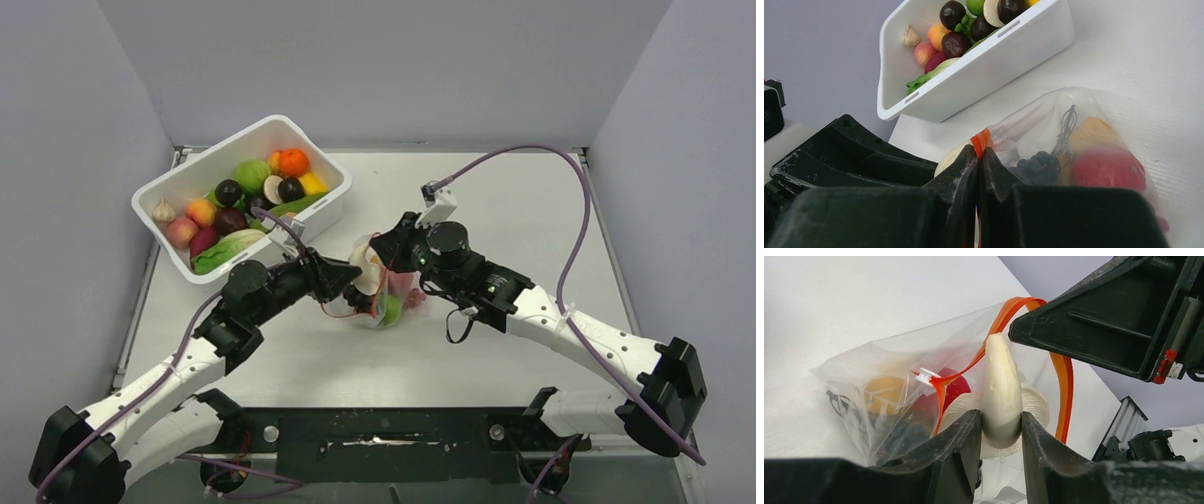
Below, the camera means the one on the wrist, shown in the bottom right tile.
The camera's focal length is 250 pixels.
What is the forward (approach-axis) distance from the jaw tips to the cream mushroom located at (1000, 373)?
11 mm
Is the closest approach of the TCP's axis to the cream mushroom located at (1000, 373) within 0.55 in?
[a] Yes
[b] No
b
